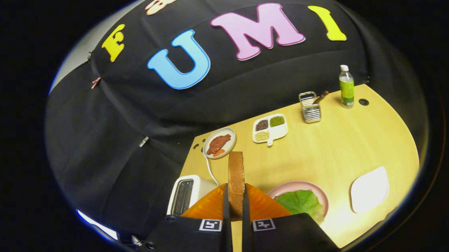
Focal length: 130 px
The estimated depth of the pink plate at (298,185) from the camera is 28.4 centimeters.
Looking at the white toaster at (186,196) and the leafy greens at (300,203), the one further back is the white toaster.
The distance from the camera to the spot at pixel (190,168) comes out to 65.8 centimeters.
From the camera's viewpoint, the closer of the spot at pixel (283,153) and the spot at pixel (325,192) is the spot at pixel (325,192).
Depth-wise, the spot at pixel (217,101) exceeds the spot at pixel (231,188) by 59.6 centimeters.
From where the picture was taken, the spot at pixel (173,90) is about 68.9 centimeters away.
